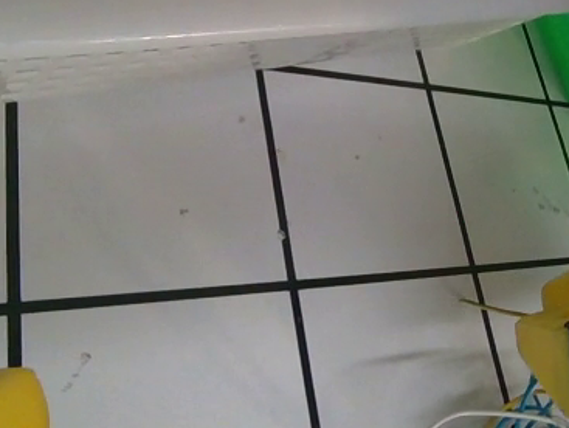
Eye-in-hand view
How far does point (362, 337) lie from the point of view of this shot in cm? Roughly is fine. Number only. 25
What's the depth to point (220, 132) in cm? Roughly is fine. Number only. 25
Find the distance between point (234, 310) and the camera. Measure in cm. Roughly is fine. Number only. 23
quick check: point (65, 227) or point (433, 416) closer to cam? point (65, 227)
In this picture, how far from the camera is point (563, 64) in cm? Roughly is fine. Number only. 37
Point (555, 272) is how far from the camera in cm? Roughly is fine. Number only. 32
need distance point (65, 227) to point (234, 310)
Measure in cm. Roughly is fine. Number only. 7
